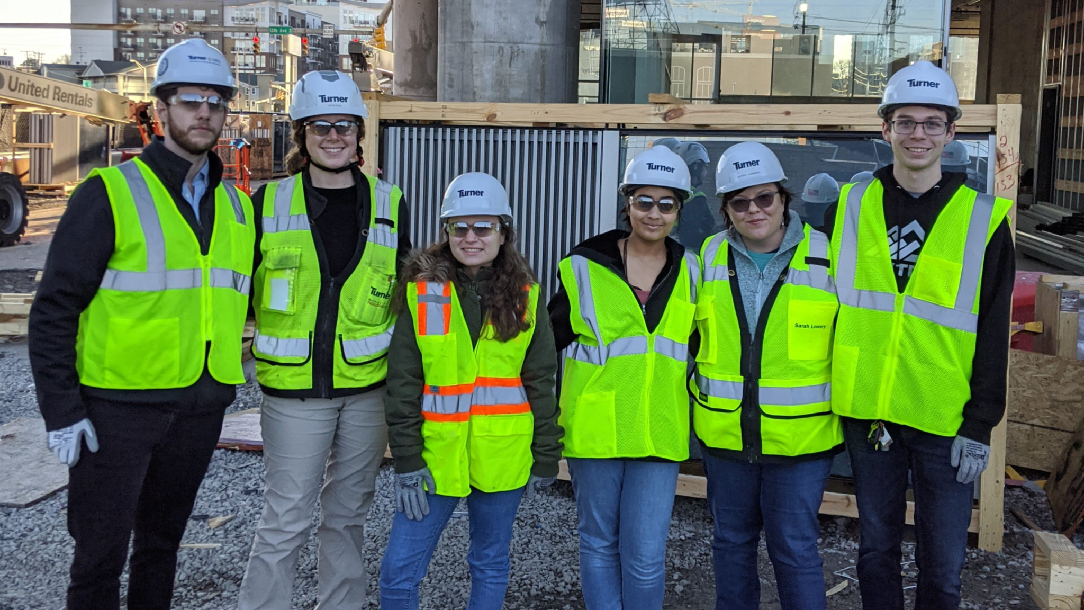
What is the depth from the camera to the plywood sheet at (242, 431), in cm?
629.7
